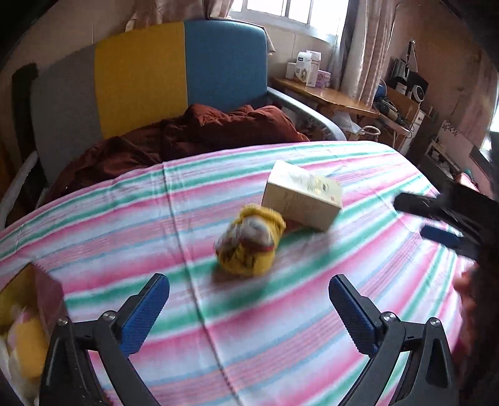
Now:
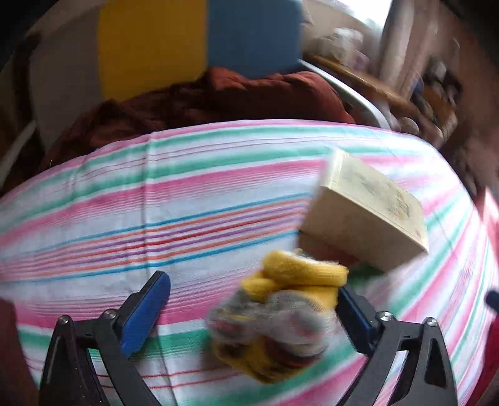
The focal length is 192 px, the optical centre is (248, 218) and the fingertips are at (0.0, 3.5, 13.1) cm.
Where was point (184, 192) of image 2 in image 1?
[193, 196]
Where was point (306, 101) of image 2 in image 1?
[266, 130]
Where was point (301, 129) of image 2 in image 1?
[263, 152]
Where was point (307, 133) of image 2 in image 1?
[267, 154]
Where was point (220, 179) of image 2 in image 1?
[213, 187]
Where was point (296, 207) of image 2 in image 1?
[259, 198]
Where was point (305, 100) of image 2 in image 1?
[266, 129]
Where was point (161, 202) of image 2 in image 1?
[180, 203]
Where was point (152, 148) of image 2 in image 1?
[166, 172]
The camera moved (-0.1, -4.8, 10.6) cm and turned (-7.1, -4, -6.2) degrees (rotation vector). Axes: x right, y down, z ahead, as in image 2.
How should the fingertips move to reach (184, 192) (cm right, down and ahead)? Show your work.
In image 1: (193, 196)
Lens distortion: small
Corrected for the turn = (193, 196) rotated by (7.1, 4, 6.2) degrees = (210, 167)
Parallax in x = 210 - 184 = 26 px
Pixels from centre = 210 - 248 = -38 px
Depth = (focal length × move right - pixels from centre × move ahead) / parallax = (192 × (-0.1) - (-38) × 10.6) / 26 = (-19.2 - (-402.8)) / 26 = 383.6 / 26 = 14.8 cm
Right of the camera ≈ -5.1 cm
Down from the camera ≈ -2.1 cm
Offset = (right, down, depth) - fingertips = (-5.1, -2.1, 14.8) - (0.0, 3.5, 13.1) = (-5.1, -5.6, 1.7) cm
Is that point where the fingertips would close? no
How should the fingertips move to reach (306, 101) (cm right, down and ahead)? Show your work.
In image 1: (266, 130)
Lens distortion: too large to triangulate
Depth ≈ 25.3 cm
Right of the camera ≈ 9.2 cm
Down from the camera ≈ -18.7 cm
Offset = (right, down, depth) - fingertips = (9.2, -18.7, 25.3) - (0.0, 3.5, 13.1) = (9.2, -22.2, 12.2) cm
Is that point where the fingertips would close? no
